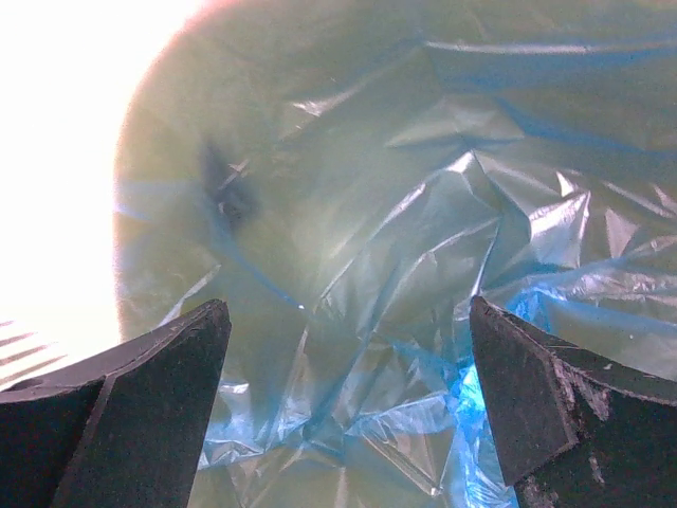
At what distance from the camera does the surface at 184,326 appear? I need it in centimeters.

Close to 11.2 cm.

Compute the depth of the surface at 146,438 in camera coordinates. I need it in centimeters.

About 9.0 cm.

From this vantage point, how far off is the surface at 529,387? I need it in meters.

Maybe 0.098 m.

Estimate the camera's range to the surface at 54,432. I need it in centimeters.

6.2 cm or so.

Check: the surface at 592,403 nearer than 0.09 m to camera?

yes

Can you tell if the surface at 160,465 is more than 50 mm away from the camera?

yes

